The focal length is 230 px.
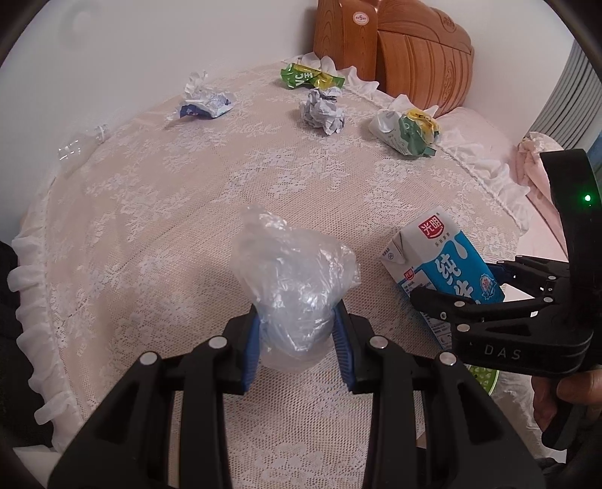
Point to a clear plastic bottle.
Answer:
(82,144)

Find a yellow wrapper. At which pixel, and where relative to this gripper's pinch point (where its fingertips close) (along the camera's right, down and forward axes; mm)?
[423, 116], offset (192, -229, 141)

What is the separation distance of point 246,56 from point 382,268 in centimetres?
48.8

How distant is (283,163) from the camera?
25.0cm

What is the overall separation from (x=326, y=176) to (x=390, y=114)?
5.02 inches

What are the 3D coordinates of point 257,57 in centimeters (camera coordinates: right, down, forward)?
(-8.7, -41.1, 38.0)

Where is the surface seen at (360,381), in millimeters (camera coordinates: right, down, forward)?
(21, 45, 65)

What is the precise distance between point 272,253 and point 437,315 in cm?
11.4

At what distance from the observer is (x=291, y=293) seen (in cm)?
10.7

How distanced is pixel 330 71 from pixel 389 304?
0.465 m

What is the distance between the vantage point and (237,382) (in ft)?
0.207

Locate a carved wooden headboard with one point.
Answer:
(414, 49)

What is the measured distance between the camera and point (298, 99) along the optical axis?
326mm

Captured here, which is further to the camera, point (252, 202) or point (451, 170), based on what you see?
point (451, 170)

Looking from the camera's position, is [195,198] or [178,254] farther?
[195,198]

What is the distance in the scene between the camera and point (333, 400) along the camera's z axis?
14.3cm

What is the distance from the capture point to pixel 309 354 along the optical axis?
0.111 meters

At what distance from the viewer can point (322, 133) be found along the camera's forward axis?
11.09 inches

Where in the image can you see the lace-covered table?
(181, 210)

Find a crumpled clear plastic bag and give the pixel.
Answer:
[293,271]

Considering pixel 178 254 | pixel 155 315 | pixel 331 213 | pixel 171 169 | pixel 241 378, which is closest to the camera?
pixel 241 378

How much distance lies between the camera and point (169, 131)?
0.277 m
